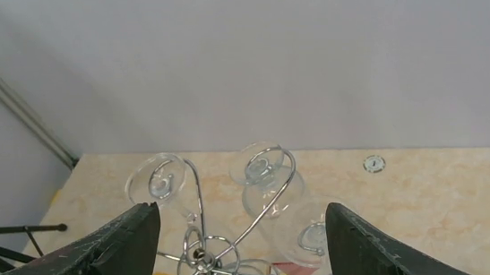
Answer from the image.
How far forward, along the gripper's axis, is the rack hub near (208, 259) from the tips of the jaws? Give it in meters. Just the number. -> 0.07
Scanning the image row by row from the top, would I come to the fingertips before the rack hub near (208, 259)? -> yes
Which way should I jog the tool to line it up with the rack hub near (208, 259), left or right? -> left
